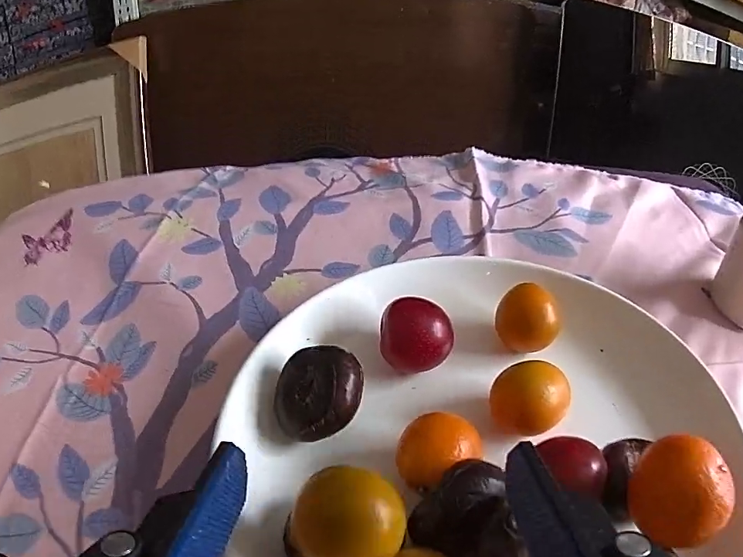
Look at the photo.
Q1. How wide does the dark wrinkled passion fruit near (318, 394) measure in cm?
A1. approximately 4 cm

Q2. The orange near (683, 494) or the white plate near (636, 383): which one is farther away from the camera?
A2. the white plate

Q3. how far is it the dark wrinkled passion fruit near (318, 394) to the white plate near (636, 383)
Measure in cm.
A3. approximately 18 cm

